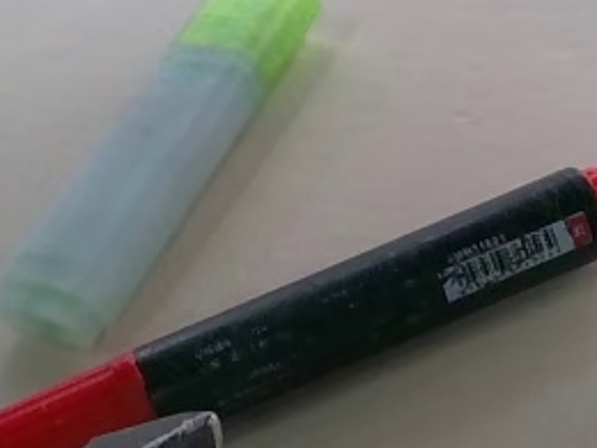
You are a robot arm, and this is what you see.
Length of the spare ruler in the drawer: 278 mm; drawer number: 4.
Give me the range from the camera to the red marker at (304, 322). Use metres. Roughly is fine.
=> Roughly 0.16 m.
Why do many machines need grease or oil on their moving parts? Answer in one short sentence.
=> Lubrication reduces friction and wear between the moving parts.
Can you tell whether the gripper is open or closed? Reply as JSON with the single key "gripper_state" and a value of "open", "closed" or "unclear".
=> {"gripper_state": "unclear"}
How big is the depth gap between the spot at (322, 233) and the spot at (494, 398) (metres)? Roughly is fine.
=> My estimate is 0.03 m.
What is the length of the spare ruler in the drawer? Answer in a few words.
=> 278 mm
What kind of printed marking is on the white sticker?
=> A barcode
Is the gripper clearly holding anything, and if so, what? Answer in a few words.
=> Nothing that can be clearly seen
